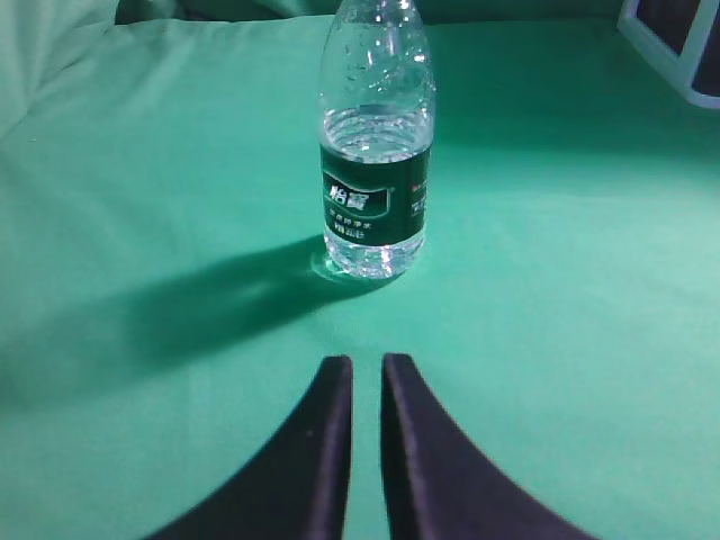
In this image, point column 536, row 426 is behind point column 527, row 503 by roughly 18.4 cm.
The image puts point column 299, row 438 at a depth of 8.3 cm.
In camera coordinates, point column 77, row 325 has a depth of 30.3 cm.
